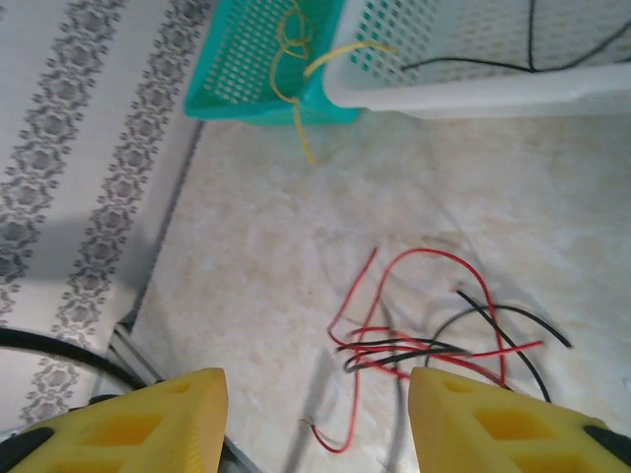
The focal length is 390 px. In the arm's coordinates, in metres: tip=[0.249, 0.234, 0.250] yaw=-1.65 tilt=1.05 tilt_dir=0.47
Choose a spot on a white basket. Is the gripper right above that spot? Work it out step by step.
White basket: pixel (426, 29)
Going straight down, the gripper lands at: (553, 391)
Gap right in the picture ≈ -0.036 m
Gap up in the picture ≈ 0.334 m
Picture right, in the arm's axes = (cos(yaw), sin(yaw)) = (cos(-1.65), sin(-1.65)) = (-0.079, -0.997)
Picture up, in the arm's axes = (-sin(yaw), cos(yaw)) = (0.997, -0.079)
Move = gap right × picture right + gap up × picture up = -0.036 × (-0.079, -0.997) + 0.334 × (0.997, -0.079) = (0.336, 0.010) m
New position = tip + move = (0.249, 0.234) + (0.336, 0.010) = (0.585, 0.244) m
Distance to move = √(0.336² + 0.010²) = 0.336 m
Lined up (within 0.02 m)? 0.336 ≥ 0.02, so no
